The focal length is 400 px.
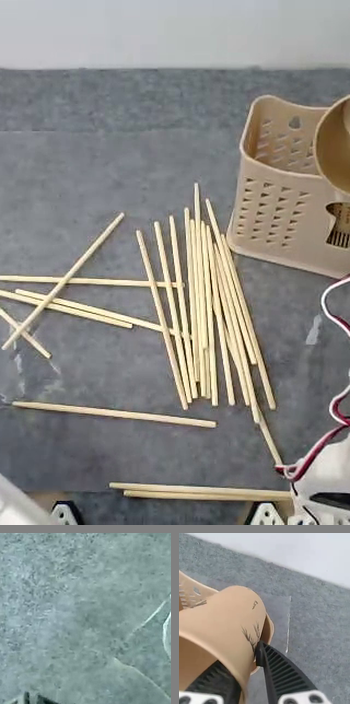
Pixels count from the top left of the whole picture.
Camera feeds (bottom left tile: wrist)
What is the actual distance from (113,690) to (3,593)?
0.244ft

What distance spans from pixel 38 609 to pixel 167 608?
0.059 m

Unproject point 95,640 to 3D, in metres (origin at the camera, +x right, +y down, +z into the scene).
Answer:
(0.005, 0.010, 0.178)

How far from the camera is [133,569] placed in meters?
0.189

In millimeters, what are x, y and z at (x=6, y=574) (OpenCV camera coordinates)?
(-40, -23, 202)

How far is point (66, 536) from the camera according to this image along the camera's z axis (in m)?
0.204

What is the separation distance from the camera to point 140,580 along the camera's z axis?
186 mm

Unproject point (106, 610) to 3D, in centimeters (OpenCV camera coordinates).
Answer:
(0.9, -0.3, 18.3)

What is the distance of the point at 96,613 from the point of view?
0.601 ft

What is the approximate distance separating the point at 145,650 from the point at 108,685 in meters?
0.022

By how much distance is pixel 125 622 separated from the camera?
179mm

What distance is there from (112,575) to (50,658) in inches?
1.93

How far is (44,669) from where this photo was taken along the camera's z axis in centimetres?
17.6

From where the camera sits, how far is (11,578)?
0.200 meters

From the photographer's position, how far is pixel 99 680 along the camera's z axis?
170 millimetres

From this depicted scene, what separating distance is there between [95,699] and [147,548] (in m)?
0.076

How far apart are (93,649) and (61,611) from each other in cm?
2.5

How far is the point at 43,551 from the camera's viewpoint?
0.666 ft
